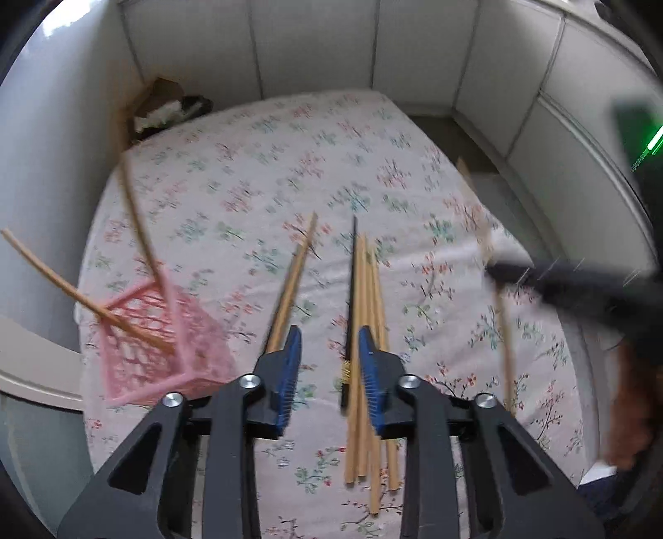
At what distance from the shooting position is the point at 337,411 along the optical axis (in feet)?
0.626

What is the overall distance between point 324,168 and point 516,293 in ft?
0.934

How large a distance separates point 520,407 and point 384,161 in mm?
346

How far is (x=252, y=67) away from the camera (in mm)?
603

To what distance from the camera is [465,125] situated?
859mm

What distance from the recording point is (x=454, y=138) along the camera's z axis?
87.1cm

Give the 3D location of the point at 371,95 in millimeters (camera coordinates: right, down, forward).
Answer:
(79, -347, 414)

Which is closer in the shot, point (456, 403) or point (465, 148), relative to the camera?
point (456, 403)

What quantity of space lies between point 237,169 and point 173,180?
0.355 ft

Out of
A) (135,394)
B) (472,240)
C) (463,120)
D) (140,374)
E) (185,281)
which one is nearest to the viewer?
(135,394)

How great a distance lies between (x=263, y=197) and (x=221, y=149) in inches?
5.71

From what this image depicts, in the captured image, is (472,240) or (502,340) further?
(472,240)

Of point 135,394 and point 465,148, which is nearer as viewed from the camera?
point 135,394

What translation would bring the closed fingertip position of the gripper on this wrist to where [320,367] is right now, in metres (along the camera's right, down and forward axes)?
(-0.009, 0.047, 0.079)

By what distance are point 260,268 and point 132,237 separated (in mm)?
201

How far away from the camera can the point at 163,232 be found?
10.70 inches

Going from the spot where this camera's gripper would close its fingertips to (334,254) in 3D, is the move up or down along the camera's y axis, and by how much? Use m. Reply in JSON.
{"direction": "up", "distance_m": 0.053}

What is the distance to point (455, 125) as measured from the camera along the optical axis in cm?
92.1

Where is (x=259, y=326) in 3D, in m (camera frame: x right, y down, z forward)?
(-0.066, 0.050, 0.226)

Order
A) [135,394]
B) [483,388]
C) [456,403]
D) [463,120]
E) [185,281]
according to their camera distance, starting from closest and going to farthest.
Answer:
[456,403] → [135,394] → [483,388] → [185,281] → [463,120]

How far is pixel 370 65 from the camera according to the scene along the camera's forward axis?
2.216 ft

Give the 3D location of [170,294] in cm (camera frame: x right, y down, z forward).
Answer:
(-9.9, 1.4, 13.5)

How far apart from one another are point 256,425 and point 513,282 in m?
0.137

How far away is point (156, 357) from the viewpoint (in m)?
0.180

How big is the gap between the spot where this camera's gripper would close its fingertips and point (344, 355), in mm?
92

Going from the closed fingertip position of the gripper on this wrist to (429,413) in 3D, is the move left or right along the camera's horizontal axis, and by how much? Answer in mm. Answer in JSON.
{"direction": "right", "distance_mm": 28}

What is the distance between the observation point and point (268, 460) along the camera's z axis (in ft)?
0.553
